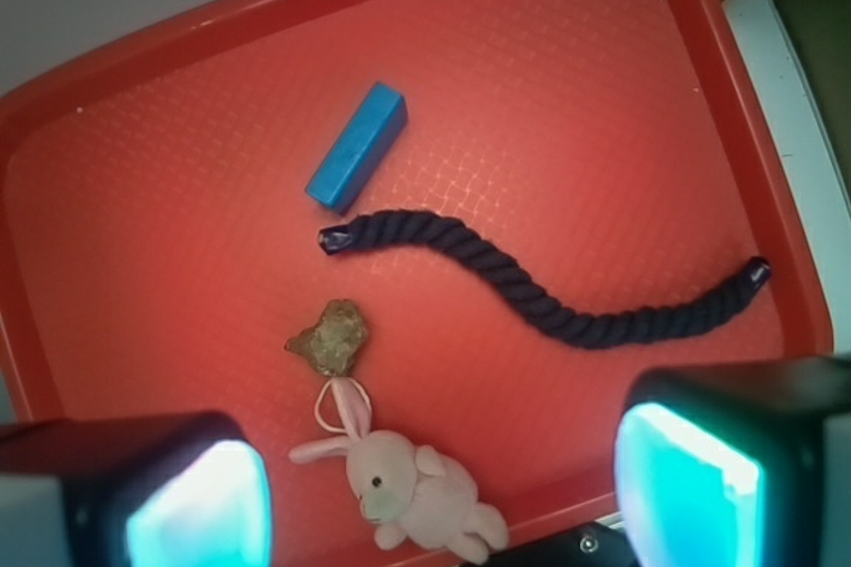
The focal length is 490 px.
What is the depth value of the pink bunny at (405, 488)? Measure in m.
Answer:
Close to 0.217 m.
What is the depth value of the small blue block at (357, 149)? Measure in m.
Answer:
Close to 0.222 m.
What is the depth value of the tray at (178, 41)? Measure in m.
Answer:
Close to 0.241 m.
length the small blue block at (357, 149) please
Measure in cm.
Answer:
6.3 cm or so.
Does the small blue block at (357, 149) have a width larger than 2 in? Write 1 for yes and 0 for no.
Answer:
0
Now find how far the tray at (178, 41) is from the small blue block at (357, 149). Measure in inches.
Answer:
About 4.6 in, straight-line.
